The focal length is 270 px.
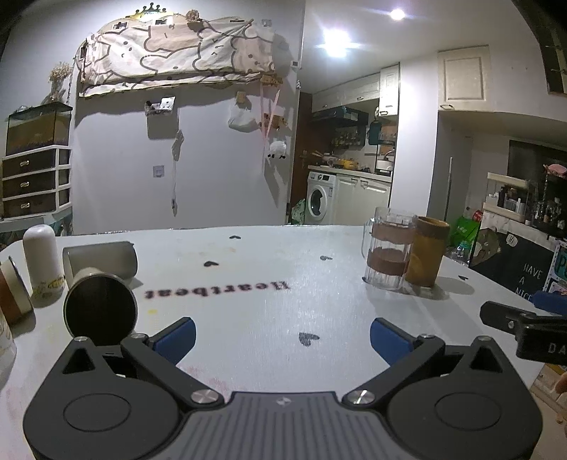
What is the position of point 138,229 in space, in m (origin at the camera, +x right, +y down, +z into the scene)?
(-0.705, -0.141, 1.151)

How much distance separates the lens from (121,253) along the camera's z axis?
0.349 metres

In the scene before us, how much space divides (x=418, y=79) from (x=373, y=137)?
4.019 feet

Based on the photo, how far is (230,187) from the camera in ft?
4.093

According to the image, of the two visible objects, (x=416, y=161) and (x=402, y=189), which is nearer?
(x=416, y=161)

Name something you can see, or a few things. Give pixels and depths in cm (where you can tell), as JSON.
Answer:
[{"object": "brown-banded container", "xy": [10, 289]}, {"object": "white table", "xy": [266, 304], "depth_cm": 35.7}, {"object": "white bottle", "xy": [41, 264]}, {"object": "grey cup", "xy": [103, 259], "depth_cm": 32.0}]

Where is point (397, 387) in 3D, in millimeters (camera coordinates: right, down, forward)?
(32, 37, 63)

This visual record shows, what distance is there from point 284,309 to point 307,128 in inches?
138.89

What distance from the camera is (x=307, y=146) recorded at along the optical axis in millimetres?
3412

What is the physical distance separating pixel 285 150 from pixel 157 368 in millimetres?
1285

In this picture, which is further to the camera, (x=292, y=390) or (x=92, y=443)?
(x=292, y=390)

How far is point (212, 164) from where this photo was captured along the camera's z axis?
117.8 centimetres

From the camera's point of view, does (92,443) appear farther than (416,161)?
No

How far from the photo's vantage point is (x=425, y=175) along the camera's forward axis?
1.661 metres

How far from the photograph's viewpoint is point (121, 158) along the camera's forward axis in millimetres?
1004

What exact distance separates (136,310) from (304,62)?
2721 millimetres

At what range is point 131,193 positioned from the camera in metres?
1.083

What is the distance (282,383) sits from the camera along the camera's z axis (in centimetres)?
22.4
